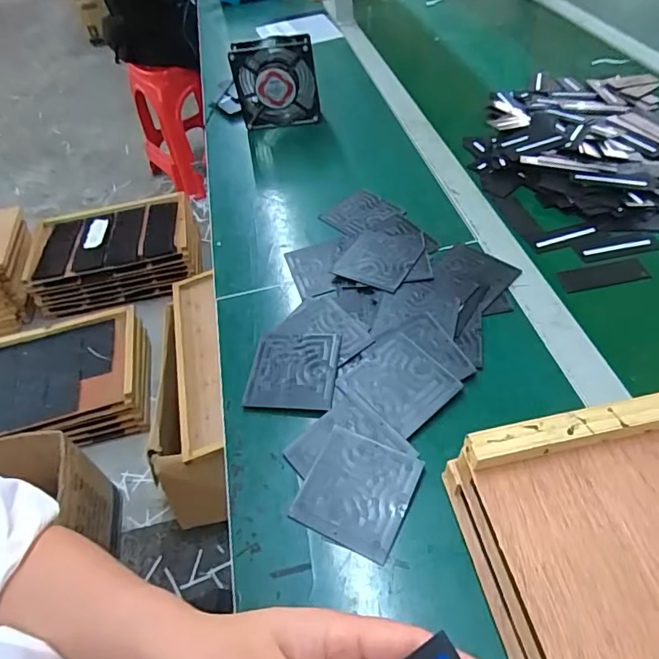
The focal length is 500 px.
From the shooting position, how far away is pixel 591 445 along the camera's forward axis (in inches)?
13.40

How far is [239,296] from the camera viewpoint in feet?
1.767

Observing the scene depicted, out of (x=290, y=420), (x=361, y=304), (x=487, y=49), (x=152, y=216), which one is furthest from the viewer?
(x=152, y=216)

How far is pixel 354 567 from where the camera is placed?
1.166 feet

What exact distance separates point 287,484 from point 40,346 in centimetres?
116.4

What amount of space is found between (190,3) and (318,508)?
1.756 meters

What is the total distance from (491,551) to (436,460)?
8.4 cm

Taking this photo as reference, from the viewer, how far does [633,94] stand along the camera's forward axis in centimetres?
74.5

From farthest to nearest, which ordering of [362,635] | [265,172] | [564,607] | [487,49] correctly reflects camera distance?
[487,49], [265,172], [564,607], [362,635]

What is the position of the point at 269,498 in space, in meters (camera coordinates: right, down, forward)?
(-0.046, 0.131, 0.396)

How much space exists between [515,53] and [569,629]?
103.2 cm

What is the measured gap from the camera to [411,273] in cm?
51.5

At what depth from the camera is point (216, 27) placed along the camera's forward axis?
1.187 metres

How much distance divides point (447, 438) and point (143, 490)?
3.234ft

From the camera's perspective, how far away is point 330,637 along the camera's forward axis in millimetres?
237

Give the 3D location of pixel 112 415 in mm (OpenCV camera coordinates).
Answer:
(-514, 202, 1215)

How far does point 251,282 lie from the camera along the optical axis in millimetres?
554

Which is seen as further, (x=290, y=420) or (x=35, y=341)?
(x=35, y=341)

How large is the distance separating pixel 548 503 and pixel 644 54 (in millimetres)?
916

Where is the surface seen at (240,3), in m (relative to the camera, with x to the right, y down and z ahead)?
(-0.231, -0.843, 1.253)

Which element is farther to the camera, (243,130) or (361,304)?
(243,130)

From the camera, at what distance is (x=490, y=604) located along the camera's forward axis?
12.56 inches

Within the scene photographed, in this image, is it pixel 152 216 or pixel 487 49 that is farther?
pixel 152 216
